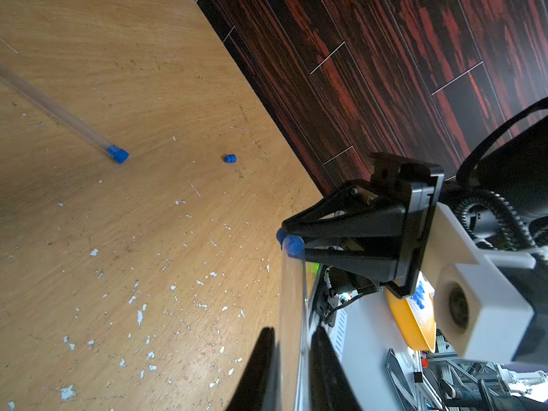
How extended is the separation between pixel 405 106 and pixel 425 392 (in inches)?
32.62

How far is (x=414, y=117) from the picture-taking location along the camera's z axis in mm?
590

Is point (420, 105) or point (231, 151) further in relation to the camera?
point (420, 105)

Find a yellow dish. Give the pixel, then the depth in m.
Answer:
(411,320), 0.689 m

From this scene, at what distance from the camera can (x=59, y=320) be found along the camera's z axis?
0.222 metres

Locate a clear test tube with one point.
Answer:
[292,302]

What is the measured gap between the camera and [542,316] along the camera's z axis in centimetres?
8.4

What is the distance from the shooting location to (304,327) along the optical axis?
0.408 ft

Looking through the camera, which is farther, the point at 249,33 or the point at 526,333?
the point at 249,33

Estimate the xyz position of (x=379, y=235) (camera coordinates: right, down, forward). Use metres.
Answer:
(0.071, 0.019, 0.150)

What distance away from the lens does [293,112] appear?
703 millimetres

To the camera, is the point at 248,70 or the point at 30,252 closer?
the point at 30,252

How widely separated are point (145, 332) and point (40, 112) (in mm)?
257

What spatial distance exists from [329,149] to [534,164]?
1.912 feet

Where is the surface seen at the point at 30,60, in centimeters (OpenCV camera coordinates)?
(-28.1, -15.7, 29.0)

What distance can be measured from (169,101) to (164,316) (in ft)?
1.087

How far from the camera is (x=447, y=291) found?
111 millimetres

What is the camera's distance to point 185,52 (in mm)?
513

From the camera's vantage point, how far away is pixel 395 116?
605mm

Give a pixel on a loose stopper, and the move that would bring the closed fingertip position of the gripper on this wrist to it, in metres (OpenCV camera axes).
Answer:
(229, 158), offset (-0.094, -0.140, 0.377)
